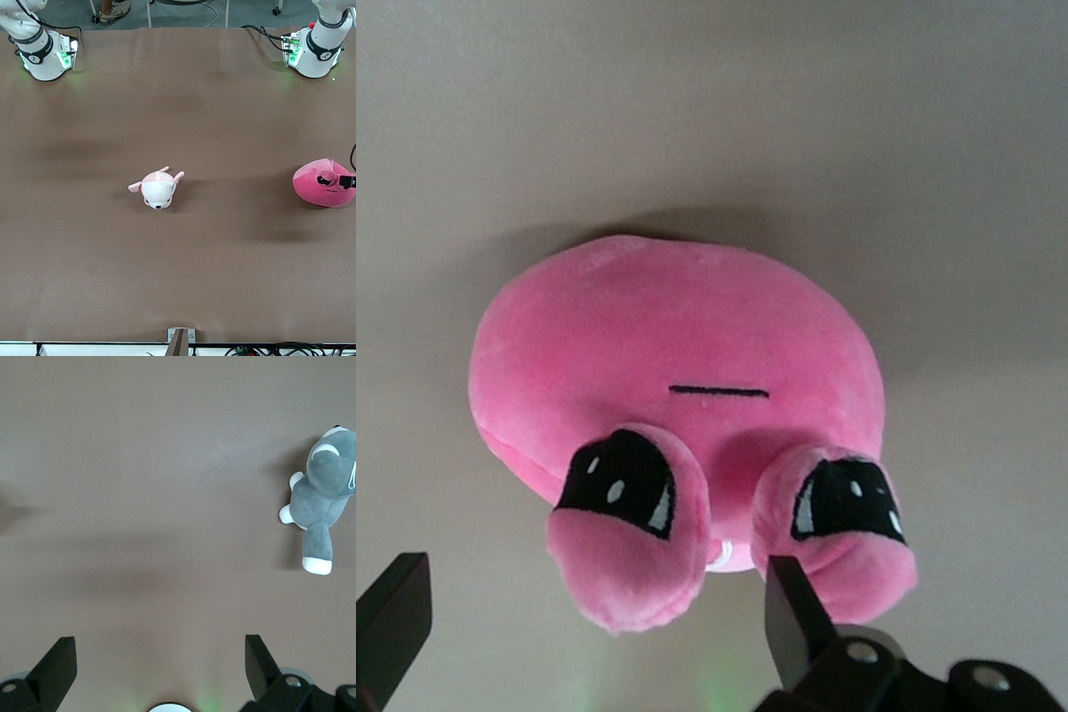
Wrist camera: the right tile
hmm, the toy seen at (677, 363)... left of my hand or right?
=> Right!
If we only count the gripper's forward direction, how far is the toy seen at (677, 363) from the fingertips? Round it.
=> 5 centimeters forward.
